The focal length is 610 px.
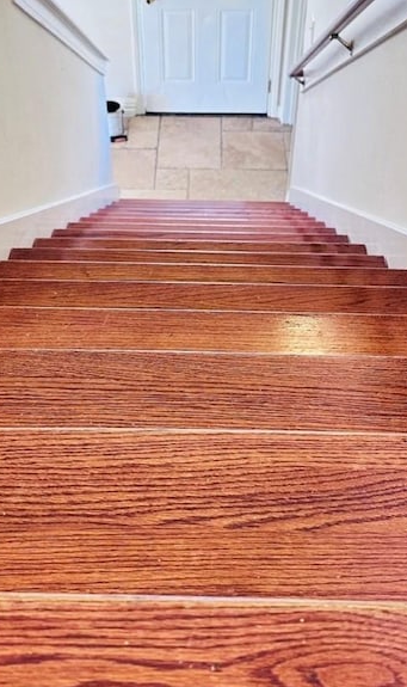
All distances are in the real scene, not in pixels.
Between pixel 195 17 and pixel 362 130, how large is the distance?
280cm

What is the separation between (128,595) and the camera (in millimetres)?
577

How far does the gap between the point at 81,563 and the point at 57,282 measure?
37.0 inches

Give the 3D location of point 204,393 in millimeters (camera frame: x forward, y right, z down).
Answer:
(936, 1, 69)

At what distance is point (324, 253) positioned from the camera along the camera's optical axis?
76.2 inches

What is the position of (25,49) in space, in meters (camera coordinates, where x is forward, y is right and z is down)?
(1.92, -0.60, -0.99)

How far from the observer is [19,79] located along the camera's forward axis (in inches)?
74.6

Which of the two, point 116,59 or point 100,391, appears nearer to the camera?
point 100,391

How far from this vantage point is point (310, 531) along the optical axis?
67 centimetres

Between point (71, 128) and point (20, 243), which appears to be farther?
point (71, 128)

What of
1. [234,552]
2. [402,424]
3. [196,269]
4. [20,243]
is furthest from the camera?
[20,243]

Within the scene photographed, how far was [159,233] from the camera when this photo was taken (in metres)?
2.50

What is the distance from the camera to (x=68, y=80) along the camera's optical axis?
258cm

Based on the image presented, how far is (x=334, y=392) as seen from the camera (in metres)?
0.94

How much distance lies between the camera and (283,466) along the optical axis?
724 mm

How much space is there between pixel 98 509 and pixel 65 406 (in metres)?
0.24

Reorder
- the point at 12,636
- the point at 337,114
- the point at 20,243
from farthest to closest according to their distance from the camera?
the point at 337,114
the point at 20,243
the point at 12,636

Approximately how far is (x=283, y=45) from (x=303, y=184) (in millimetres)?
1657

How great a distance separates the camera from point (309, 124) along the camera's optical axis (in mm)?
3319

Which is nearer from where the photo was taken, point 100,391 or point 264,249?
point 100,391

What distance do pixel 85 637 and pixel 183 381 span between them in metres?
0.46

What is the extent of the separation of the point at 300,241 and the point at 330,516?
1.72m

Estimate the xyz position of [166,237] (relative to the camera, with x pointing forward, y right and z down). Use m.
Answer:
(2.44, -0.15, -0.44)
